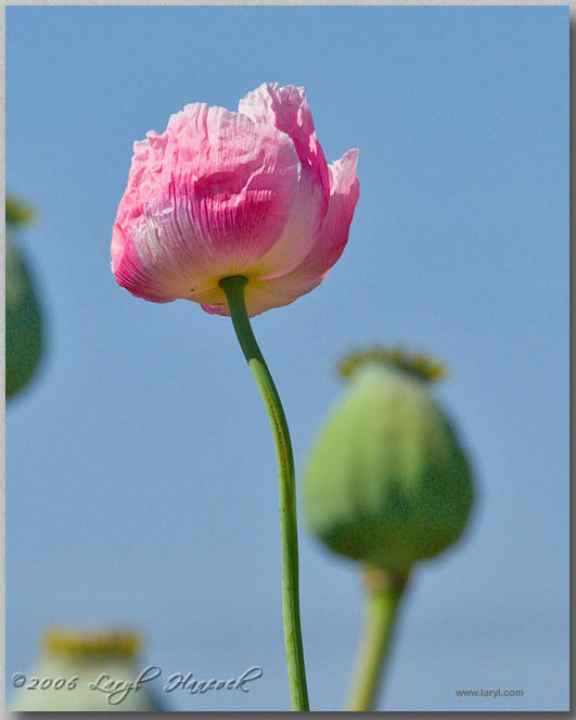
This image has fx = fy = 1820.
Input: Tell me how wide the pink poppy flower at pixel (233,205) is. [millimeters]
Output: Probably around 79 mm.
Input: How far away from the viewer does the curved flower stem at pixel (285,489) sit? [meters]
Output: Maybe 0.499 m.
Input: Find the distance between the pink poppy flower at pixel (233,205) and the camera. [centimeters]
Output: It's roughly 53.0 cm from the lens.
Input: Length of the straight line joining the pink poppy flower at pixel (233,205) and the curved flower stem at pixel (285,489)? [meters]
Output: I get 0.087 m.
